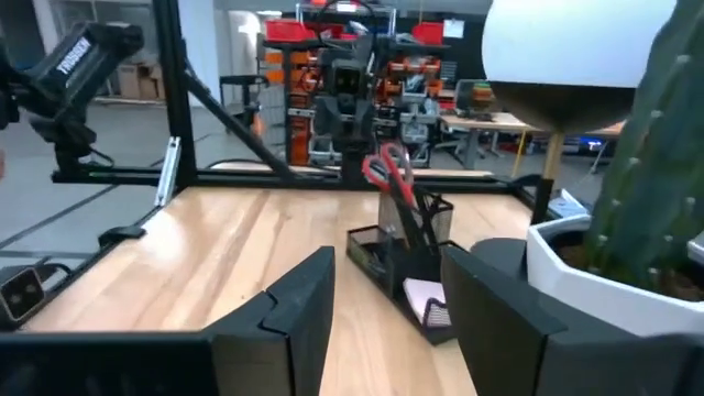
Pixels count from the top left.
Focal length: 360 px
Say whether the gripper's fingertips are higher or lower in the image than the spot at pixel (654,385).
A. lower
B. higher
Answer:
B.
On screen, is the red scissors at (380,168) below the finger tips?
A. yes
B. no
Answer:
B.
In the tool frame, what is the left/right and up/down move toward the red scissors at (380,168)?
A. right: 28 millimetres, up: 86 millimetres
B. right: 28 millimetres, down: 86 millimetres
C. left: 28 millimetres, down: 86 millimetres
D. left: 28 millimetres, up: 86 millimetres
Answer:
B.
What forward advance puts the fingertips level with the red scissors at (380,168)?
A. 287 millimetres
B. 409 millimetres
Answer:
B.
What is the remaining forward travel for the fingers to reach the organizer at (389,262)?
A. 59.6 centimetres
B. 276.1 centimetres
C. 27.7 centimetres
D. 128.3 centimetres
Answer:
C.
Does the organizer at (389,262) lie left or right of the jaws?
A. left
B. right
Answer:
B.
